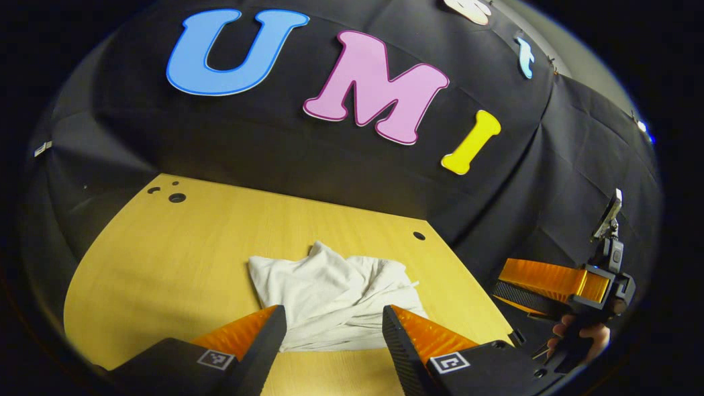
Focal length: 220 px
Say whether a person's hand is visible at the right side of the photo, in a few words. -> Yes, it's partly visible.
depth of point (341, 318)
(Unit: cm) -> Around 33.5 cm.
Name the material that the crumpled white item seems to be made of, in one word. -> Fabric
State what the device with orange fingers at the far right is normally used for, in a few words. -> Gripping and picking up objects
